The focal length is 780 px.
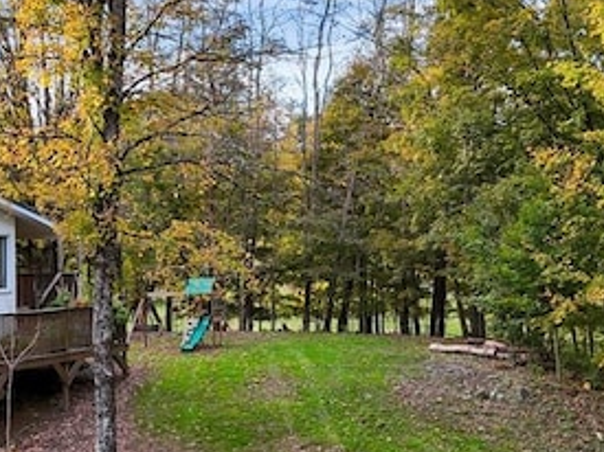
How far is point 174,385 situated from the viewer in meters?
16.6

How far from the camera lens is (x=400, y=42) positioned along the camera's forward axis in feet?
71.0

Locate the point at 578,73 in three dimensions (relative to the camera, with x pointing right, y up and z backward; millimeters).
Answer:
(4941, 2704, -14142)

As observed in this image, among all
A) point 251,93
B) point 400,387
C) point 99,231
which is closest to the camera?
point 99,231

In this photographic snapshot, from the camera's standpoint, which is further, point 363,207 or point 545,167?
point 363,207

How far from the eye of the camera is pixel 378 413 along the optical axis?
46.6 feet

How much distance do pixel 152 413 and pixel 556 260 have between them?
8490mm

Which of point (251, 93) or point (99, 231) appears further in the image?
point (251, 93)

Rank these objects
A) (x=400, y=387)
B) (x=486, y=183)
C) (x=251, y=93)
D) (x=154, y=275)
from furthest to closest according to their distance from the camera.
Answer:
(x=251, y=93) → (x=486, y=183) → (x=400, y=387) → (x=154, y=275)

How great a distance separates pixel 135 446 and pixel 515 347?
989 cm

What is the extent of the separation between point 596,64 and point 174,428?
37.7 feet

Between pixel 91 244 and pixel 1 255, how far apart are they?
29.3 ft

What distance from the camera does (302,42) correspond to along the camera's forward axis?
27474 mm

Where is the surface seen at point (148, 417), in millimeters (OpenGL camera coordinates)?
(-2932, -3666, -14561)

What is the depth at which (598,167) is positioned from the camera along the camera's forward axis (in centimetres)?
1612

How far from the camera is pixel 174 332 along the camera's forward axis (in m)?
25.5

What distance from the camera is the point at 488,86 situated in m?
17.8

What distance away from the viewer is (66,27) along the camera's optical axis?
10.7m

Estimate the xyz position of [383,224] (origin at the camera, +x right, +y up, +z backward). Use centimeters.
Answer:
(280, 1, -2690)

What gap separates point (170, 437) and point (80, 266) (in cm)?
538

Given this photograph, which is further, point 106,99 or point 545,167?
point 545,167

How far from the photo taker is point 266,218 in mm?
27176

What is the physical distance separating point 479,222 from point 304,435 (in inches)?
299
